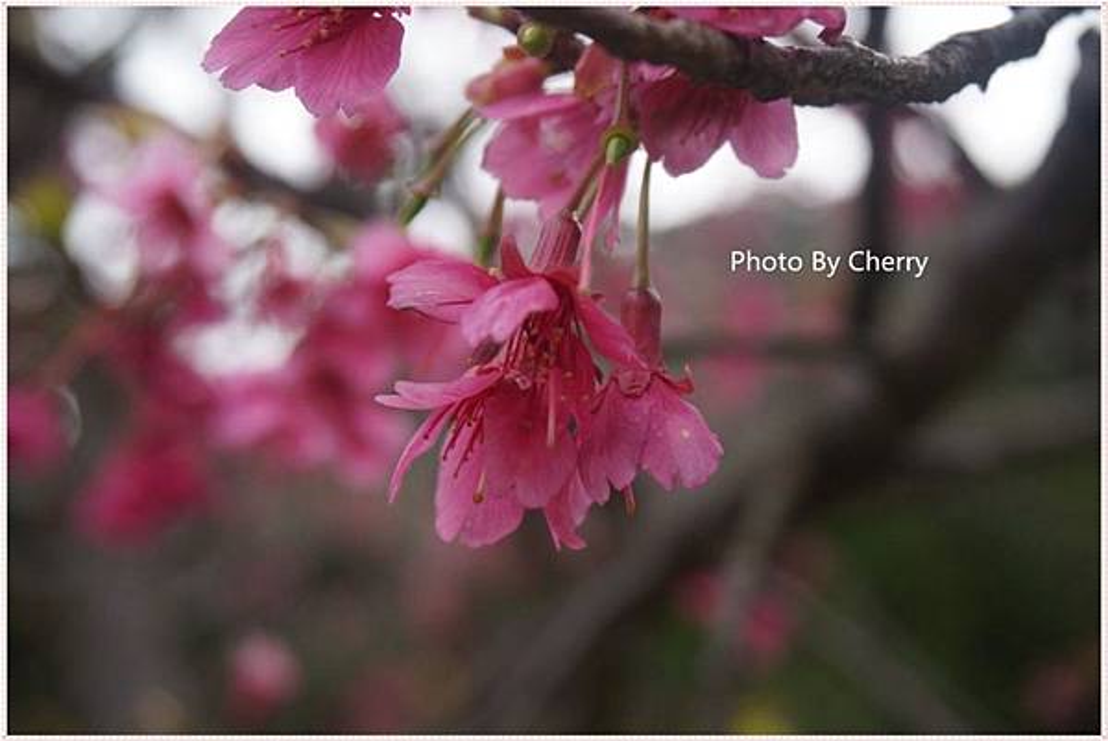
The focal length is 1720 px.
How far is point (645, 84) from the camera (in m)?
0.25
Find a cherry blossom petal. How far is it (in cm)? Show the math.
Location: (525, 448)
Endpoints: (505, 387), (543, 505)
Size in the image = √((543 - 505)² + (505 - 387)²) = 124 px
True size ≈ 1.8 cm
Distance from the camera = focal length × true size / size in the image = 1720 × 1.8 / 124 = 25.0 cm
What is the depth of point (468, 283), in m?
0.24
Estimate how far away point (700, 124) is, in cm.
25.3
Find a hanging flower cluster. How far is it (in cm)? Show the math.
Location: (545, 394)
Endpoints: (427, 265), (630, 494)
Size in the image = √((630 - 427)² + (494 - 265)²) = 306 px
True size ≈ 4.4 cm
Distance from the camera = focal length × true size / size in the image = 1720 × 4.4 / 306 = 24.7 cm
